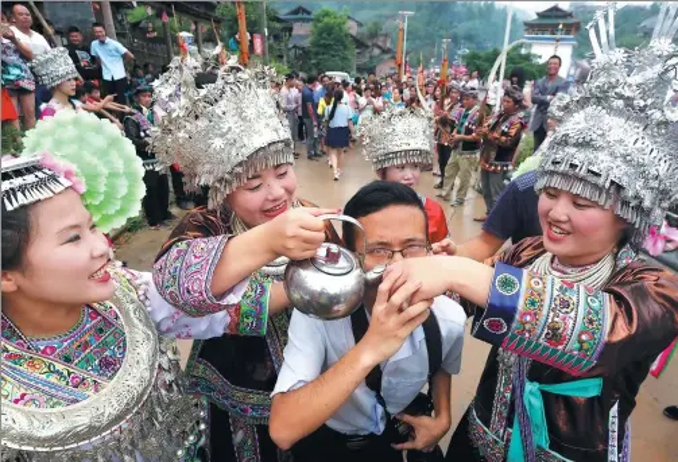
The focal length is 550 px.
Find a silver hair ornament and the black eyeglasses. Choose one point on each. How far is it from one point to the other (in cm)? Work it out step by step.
Silver hair ornament: at (221, 128), depth ≈ 133.2 cm
Black eyeglasses: at (403, 252), depth ≈ 112.9 cm
Gap across the image ≈ 50.8 cm
Depth gap = 133.2 - 112.9 = 20.3 cm
Total distance = sqrt(gap across the image^2 + depth gap^2) = sqrt(50.8^2 + 20.3^2) = 54.7 cm
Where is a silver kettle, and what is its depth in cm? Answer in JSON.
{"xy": [329, 279], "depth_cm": 93.9}
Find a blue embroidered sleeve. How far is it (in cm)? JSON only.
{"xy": [545, 319], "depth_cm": 88.6}
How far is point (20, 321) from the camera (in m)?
1.048
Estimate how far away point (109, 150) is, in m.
1.114
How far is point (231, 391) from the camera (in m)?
1.415
